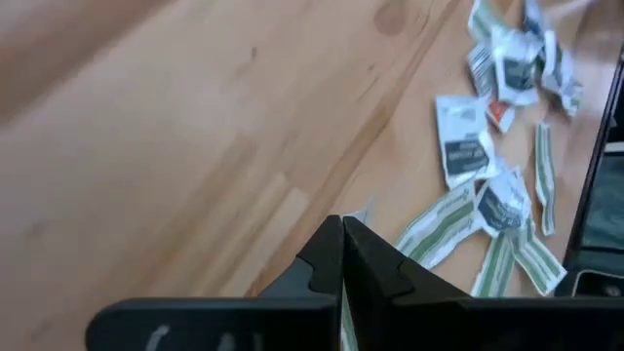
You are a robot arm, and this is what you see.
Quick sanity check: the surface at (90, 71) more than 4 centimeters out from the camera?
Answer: Yes
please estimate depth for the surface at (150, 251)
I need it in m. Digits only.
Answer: 0.098
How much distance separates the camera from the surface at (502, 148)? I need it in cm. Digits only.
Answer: 21.4
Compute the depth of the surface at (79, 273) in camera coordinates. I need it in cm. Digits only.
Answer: 8.8
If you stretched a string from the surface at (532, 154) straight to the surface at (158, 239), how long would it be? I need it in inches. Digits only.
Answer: 10.3
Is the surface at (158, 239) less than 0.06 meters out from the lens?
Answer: No
